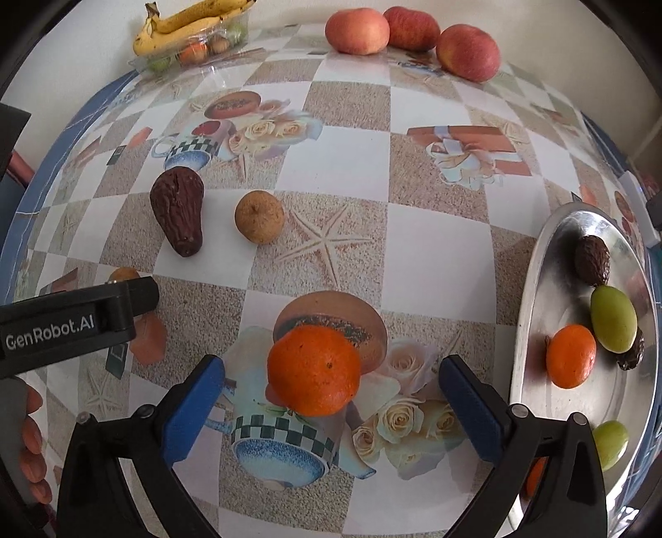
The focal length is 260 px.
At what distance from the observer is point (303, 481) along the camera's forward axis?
0.096 m

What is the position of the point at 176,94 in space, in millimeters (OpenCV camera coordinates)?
(-173, -215, 187)

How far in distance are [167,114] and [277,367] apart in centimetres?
26.6

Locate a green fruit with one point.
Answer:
(613, 317)

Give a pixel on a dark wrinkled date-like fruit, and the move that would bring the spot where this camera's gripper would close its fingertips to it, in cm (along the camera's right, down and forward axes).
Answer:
(178, 210), offset (-8.2, -7.6, -1.5)

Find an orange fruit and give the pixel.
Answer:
(570, 355)

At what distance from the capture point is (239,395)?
4.29 inches

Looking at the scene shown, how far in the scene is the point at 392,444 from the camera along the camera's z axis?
0.101 m

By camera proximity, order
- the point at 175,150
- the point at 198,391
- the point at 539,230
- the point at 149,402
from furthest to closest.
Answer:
1. the point at 175,150
2. the point at 539,230
3. the point at 149,402
4. the point at 198,391

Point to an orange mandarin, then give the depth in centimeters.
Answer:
[314,370], 8.5 centimeters

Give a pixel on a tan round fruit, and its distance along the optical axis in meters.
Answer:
(259,215), 0.113 meters

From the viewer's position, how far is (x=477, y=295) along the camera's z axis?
12.1cm

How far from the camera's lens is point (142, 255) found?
13.3 cm

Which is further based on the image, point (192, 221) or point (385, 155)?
point (385, 155)

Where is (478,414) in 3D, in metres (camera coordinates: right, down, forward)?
(0.052, 0.045, 0.070)

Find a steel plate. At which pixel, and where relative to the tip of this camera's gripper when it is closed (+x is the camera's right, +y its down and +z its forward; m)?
[538,306], offset (0.125, -0.023, -0.014)

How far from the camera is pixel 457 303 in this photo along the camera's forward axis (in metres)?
0.120

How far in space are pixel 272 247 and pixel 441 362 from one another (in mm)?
105

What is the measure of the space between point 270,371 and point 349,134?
0.503ft

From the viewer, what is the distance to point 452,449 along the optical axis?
0.322ft

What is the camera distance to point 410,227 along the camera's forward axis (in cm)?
13.3

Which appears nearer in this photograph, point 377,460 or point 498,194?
point 377,460

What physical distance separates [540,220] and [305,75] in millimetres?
233
